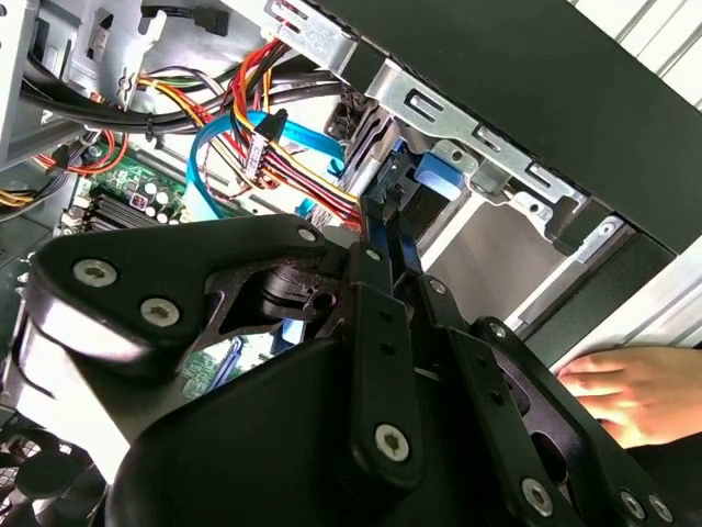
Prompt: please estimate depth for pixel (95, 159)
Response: 296 millimeters.

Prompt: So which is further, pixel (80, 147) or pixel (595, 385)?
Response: Pixel (595, 385).

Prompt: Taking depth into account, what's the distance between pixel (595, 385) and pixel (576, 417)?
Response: 332 millimeters.

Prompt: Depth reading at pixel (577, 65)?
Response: 121 millimeters.

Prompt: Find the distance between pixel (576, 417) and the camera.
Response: 98 millimeters.

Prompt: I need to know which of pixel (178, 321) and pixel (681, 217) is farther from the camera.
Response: Pixel (681, 217).

